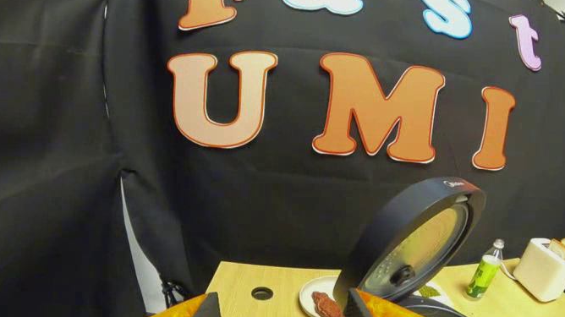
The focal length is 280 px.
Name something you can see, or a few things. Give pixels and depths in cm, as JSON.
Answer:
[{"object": "rice cooker", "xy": [406, 295], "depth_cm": 36.8}]

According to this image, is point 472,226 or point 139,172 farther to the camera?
point 139,172

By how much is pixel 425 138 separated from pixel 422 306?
52.9cm

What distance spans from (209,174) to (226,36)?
47.6cm

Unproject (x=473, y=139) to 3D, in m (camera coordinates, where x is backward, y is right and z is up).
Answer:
(-0.698, 0.600, 0.085)

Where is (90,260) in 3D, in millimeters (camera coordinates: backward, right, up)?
(-618, -592, -341)

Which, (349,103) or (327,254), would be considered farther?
(327,254)

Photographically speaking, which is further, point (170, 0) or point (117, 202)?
point (117, 202)

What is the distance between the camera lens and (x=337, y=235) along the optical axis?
79.3cm

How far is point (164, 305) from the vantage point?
0.990 meters

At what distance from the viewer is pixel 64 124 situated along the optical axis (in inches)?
21.54

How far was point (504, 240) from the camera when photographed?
2.462 feet

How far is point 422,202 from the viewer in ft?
0.831

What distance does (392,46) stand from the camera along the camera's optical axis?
2.171 ft

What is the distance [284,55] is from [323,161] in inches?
13.70

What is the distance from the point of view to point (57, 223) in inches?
19.45

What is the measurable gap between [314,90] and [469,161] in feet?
1.815

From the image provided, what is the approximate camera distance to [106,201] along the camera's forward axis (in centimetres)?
71.8
